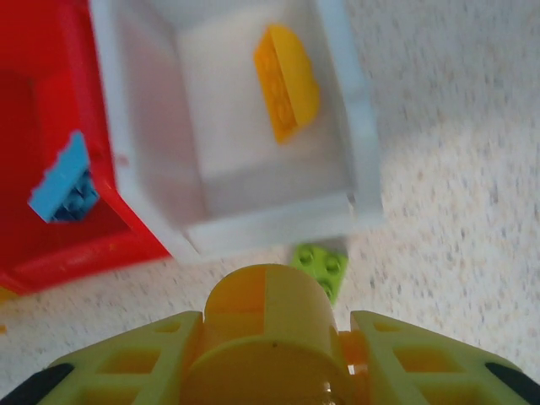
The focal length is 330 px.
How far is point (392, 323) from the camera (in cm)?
8.2
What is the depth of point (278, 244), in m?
0.189
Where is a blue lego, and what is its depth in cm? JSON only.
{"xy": [64, 197], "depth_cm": 21.9}
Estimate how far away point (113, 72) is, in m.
0.166
